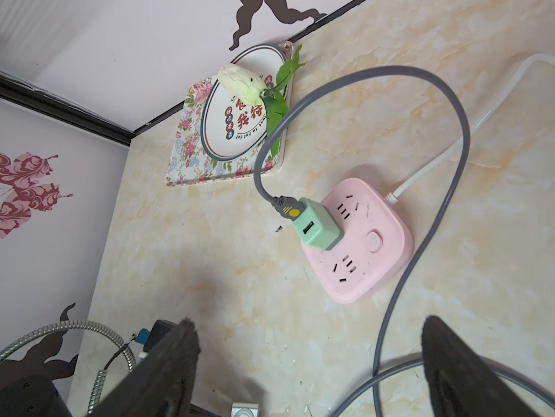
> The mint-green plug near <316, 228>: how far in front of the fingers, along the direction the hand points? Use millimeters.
147 millimeters
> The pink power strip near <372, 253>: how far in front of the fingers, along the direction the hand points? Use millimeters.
144 millimeters
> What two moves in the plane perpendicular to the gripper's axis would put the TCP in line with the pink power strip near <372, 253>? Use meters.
Right 0.056 meters and down 0.093 meters
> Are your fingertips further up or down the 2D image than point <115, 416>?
Up
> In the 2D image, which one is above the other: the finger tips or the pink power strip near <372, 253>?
The pink power strip near <372, 253>
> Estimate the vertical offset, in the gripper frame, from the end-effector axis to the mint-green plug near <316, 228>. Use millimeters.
Down 68 millimeters
